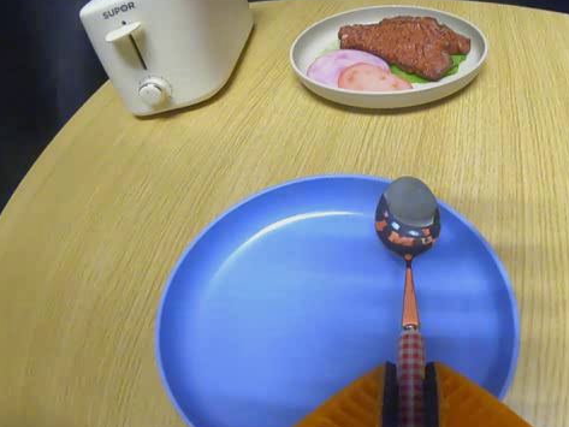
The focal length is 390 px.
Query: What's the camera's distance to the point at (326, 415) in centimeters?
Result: 10.4 cm
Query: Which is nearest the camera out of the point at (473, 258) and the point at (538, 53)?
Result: The point at (473, 258)
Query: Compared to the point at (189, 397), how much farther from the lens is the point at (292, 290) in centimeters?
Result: 3.6 cm
